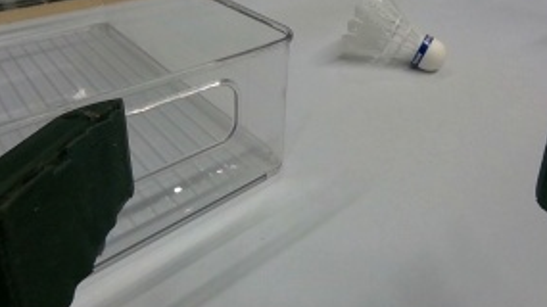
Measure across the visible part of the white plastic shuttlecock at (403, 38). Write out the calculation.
Real size: about 7.8 cm
Endpoints: (353, 16), (444, 57)
Apparent size = sqrt((444 - 353)^2 + (57 - 16)^2) = 100 px
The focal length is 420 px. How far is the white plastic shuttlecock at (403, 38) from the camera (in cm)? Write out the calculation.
Depth = focal length * real size / apparent size = 420 * 7.8 / 100 = 32.8 cm
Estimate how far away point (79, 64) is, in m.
0.317
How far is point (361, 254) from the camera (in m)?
0.183
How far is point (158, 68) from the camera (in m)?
0.317
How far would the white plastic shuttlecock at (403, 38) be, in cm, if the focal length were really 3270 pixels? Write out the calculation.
Depth = focal length * real size / apparent size = 3270 * 7.8 / 100 = 255.1 cm
